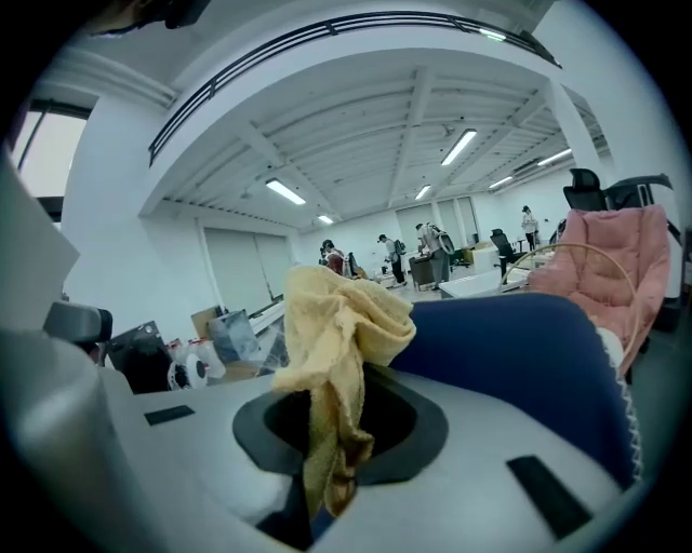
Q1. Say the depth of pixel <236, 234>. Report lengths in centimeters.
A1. 341.6 centimeters

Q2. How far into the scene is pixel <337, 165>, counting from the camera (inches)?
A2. 105.0 inches

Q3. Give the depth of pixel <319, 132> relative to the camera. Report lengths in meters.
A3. 1.715 meters

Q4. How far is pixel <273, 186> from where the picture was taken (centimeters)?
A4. 217.0 centimeters

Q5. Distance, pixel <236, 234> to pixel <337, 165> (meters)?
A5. 2.824 meters

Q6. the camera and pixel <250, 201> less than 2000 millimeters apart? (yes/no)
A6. no

